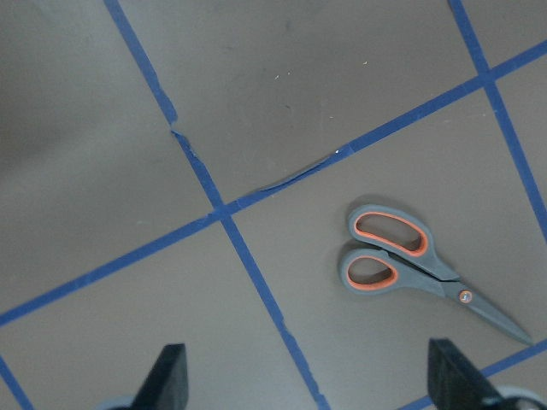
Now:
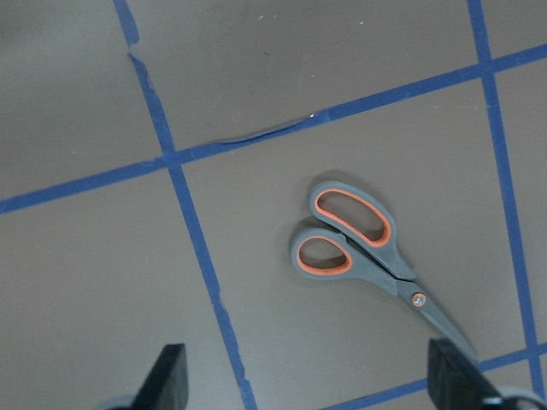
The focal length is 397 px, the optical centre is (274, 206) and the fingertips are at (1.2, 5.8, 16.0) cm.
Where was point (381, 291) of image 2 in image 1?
[430, 295]
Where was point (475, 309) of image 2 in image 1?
[521, 296]
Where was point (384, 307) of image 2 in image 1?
[435, 308]
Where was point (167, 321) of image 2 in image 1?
[243, 353]
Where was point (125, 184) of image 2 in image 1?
[186, 241]
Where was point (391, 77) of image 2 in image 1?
[401, 103]
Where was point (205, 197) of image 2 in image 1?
[256, 239]
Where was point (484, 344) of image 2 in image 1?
[535, 327]
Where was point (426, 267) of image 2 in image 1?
[467, 266]
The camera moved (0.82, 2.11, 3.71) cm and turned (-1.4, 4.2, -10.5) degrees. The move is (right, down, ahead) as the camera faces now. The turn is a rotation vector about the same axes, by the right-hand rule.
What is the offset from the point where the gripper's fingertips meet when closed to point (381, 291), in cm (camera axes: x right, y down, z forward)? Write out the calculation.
In image 1: (430, 295)
Lens distortion: small
Corrected for the turn = (430, 295) rotated by (1.4, -4.2, 10.5) degrees = (379, 306)
Disparity in y = 306 − 291 = 15 px
Pixels from centre = 306 − 206 = 100 px
Depth = (focal length × move down − pixels from centre × move ahead) ÷ disparity = (397 × 2.11 − 100 × 3.71) ÷ 15 = (837.67 − 371) ÷ 15 = 466.67 ÷ 15 = 31.1 cm
Right of the camera = (x − centre x) × depth ÷ focal length = (381 − 274) × 31.1 ÷ 397 = 8.4 cm
Down from the camera = (y − centre y) × depth ÷ focal length = (291 − 206) × 31.1 ÷ 397 = 6.7 cm
Offset = (right, down, depth) − fingertips = (8.4, 6.7, 31.1) − (1.2, 5.8, 16.0) = (7.2, 0.9, 15.1) cm
Would the fingertips close on that exact spot? no
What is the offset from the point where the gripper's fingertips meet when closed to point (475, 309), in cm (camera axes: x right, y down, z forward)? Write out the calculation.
In image 1: (521, 296)
Lens distortion: small
Corrected for the turn = (521, 296) rotated by (1.4, -4.2, 10.5) degrees = (463, 321)
Disparity in x = 463 − 475 = -12 px
Pixels from centre = 463 − 274 = 189 px
Depth = (focal length × move right − pixels from centre × move ahead) ÷ disparity = (397 × 0.82 − 189 × 3.71) ÷ (-12) = (325.54 − 701.19) ÷ (-12) = -375.65 ÷ (-12) = 31.3 cm
Right of the camera = (x − centre x) × depth ÷ focal length = (475 − 274) × 31.3 ÷ 397 = 15.8 cm
Down from the camera = (y − centre y) × depth ÷ focal length = (309 − 206) × 31.3 ÷ 397 = 8.1 cm
Offset = (right, down, depth) − fingertips = (15.8, 8.1, 31.3) − (1.2, 5.8, 16.0) = (14.6, 2.3, 15.3) cm
Would the fingertips close on that exact spot? no
